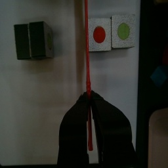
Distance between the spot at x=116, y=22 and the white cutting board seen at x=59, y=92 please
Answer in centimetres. Close to 14.5 centimetres.
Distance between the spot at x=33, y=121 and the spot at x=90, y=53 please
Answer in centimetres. Close to 16.0 centimetres.
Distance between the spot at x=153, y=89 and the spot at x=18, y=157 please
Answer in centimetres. Close to 30.8 centimetres.
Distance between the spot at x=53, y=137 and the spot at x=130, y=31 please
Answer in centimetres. Close to 21.7 centimetres.
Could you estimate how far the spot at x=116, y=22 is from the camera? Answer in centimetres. 17.3 centimetres or so.
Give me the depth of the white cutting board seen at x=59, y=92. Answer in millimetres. 210 millimetres from the camera.
